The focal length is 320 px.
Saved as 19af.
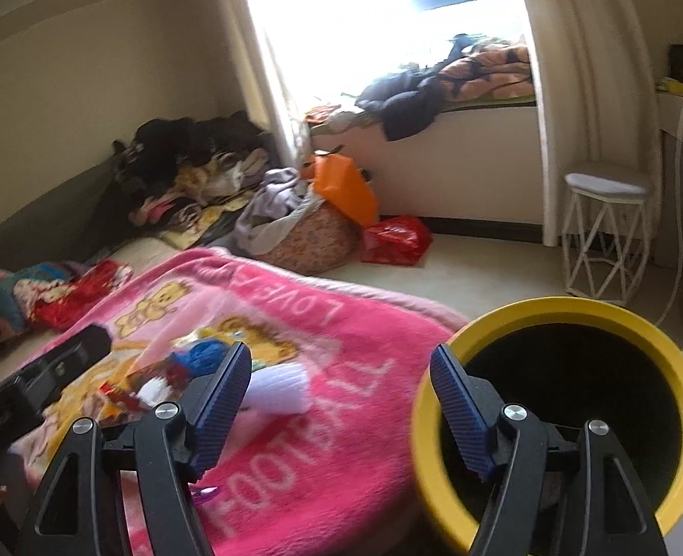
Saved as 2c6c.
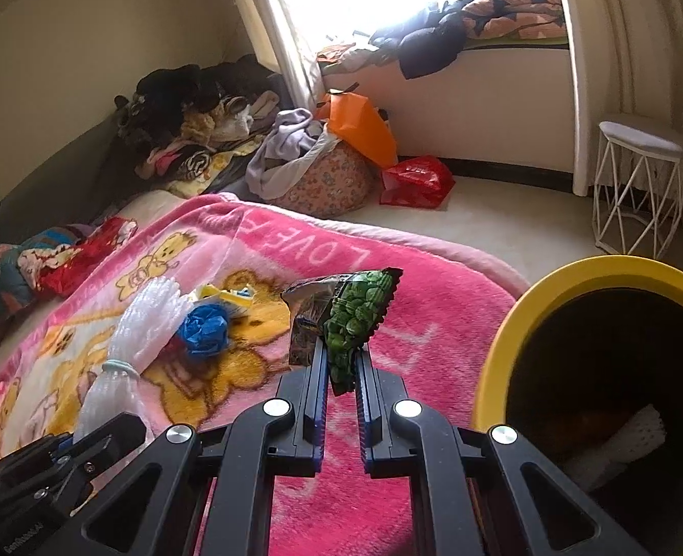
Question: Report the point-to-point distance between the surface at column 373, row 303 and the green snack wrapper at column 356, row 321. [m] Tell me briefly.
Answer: Close to 0.009m.

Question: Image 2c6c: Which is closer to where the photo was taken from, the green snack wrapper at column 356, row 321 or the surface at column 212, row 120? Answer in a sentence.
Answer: It looks like the green snack wrapper at column 356, row 321 is nearer.

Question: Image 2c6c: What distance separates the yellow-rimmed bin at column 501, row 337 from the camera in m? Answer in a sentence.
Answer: The yellow-rimmed bin at column 501, row 337 sits about 0.178m away.

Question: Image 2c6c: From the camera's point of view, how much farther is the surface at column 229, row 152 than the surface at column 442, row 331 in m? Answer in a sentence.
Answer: That's about 1.336m.

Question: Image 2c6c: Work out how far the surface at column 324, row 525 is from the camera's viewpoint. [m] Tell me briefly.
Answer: 0.153m or so.

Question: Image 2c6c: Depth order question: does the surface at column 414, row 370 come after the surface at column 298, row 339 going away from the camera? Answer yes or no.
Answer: Yes

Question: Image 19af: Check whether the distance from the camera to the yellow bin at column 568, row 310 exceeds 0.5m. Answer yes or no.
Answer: No

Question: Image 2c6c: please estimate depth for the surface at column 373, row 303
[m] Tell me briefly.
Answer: Somewhere near 0.112m.

